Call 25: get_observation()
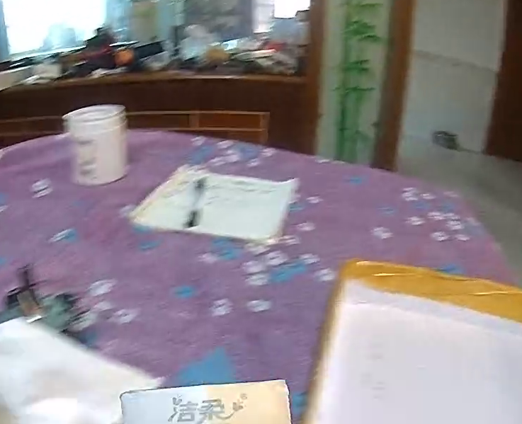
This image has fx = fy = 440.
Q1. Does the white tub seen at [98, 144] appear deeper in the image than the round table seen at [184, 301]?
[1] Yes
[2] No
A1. 1

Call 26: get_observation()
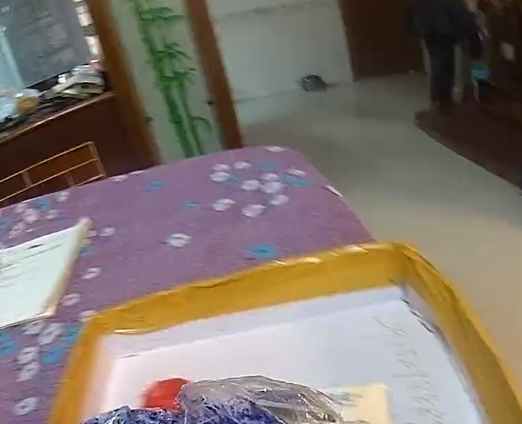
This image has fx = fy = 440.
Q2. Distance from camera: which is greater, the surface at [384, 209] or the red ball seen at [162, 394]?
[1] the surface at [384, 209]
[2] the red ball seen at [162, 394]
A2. 1

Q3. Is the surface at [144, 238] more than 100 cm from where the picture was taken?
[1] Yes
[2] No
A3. 2

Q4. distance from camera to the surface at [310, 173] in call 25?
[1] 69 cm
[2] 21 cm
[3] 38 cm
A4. 1

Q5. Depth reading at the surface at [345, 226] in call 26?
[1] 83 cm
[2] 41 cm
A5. 2

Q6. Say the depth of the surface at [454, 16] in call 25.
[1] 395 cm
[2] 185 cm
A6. 1

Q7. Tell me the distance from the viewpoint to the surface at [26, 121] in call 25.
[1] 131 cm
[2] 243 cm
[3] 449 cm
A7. 1

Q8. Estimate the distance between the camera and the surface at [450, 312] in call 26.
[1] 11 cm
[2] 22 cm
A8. 2

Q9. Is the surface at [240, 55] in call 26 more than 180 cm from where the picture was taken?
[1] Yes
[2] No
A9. 1

